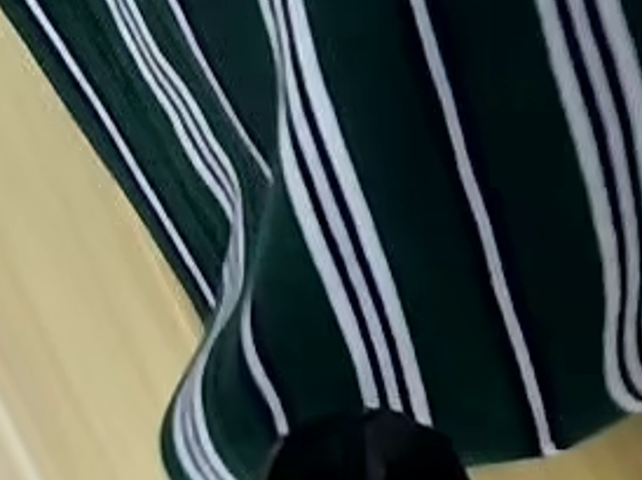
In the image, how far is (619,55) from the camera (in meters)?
0.093

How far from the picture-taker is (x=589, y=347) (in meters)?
0.100

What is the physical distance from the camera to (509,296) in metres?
0.103

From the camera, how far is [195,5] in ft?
0.429

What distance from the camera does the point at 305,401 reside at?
109mm

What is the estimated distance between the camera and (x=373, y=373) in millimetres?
103

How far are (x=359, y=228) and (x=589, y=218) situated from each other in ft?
0.108

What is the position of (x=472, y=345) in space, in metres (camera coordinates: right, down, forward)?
(0.022, 0.015, 0.102)

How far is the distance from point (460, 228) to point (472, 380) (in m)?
0.022

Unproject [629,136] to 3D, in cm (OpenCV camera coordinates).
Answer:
(4.0, -1.3, 9.4)

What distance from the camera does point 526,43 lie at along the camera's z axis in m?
0.098

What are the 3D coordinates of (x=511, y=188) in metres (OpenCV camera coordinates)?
(0.027, -0.007, 0.101)

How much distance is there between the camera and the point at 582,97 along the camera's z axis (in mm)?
96

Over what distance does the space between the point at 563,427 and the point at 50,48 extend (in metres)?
0.143

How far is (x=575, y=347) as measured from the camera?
3.98 inches
